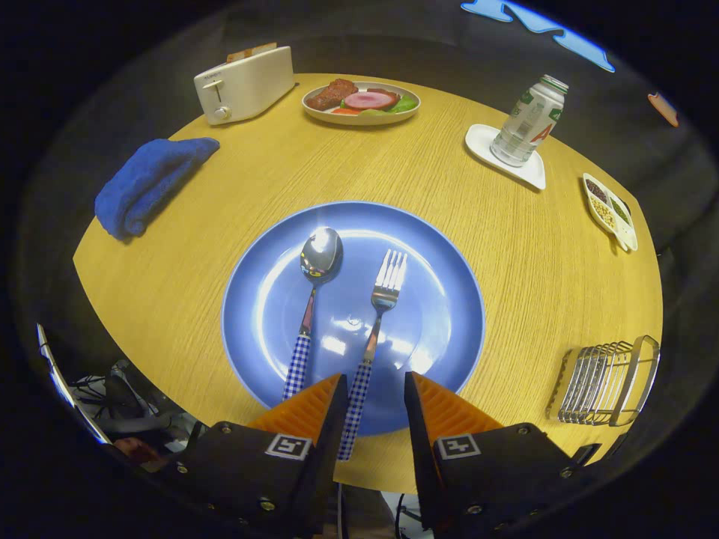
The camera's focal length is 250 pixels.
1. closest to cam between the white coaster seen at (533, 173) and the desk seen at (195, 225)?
It's the desk.
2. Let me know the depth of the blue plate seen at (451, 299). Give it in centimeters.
That's 19 centimeters.
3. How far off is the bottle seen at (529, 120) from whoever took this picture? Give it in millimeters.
197 millimeters.
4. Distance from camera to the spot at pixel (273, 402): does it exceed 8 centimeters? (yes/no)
Yes
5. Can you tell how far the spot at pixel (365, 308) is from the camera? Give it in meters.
About 0.19 meters from the camera.
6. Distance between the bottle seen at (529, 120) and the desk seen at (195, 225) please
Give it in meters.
Straight line: 0.42 meters.
